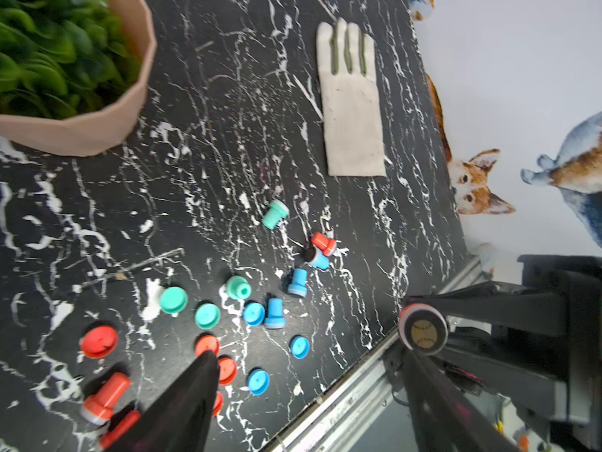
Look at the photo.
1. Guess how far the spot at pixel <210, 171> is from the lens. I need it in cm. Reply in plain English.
Maybe 31.2 centimeters.
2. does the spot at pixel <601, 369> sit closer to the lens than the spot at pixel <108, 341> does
Yes.
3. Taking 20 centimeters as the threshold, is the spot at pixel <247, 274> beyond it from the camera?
Yes.
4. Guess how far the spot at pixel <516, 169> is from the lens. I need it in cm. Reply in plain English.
Its depth is about 51.2 centimeters.
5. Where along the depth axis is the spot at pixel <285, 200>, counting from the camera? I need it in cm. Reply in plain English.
Looks like 36.1 centimeters.
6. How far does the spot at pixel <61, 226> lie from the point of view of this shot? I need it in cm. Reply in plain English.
I'd estimate 24.4 centimeters.
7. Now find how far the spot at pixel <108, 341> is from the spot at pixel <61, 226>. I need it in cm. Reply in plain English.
About 11.0 centimeters.
